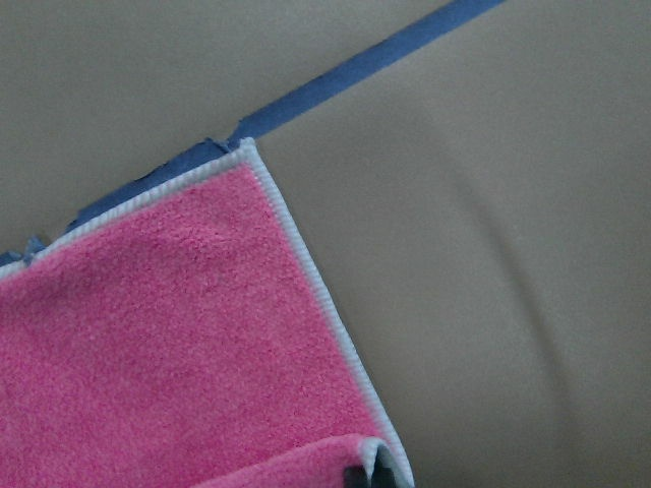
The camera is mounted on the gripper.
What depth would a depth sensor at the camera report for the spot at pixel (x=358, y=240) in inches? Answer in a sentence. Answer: It's about 7.9 inches away.
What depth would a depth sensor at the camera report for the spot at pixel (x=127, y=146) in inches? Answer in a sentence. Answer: It's about 7.9 inches away.
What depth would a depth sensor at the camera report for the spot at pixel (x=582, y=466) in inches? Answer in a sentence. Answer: It's about 7.9 inches away.
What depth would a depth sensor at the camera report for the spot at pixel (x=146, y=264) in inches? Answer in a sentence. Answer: It's about 7.9 inches away.
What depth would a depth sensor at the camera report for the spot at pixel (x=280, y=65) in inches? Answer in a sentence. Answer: It's about 7.7 inches away.
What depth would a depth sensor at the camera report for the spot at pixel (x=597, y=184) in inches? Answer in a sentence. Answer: It's about 7.6 inches away.
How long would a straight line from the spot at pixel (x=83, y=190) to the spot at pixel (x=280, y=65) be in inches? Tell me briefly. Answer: Roughly 4.0 inches in a straight line.
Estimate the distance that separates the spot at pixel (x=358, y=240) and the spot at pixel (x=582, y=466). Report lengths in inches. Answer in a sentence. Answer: My estimate is 5.3 inches.
